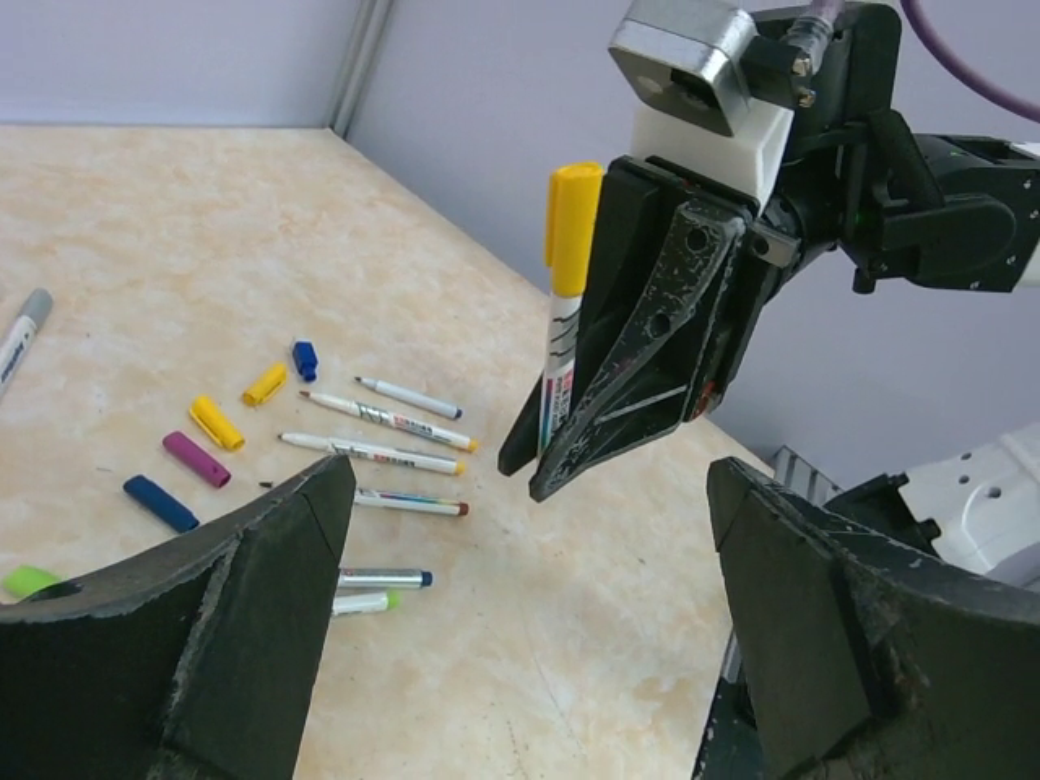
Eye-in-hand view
What does the yellow cap at pixel (x=572, y=203) measure across in metres?
0.014m or so.
I need the length of the yellow cap at pixel (x=572, y=203). In metres, please.
It's 0.040m long.
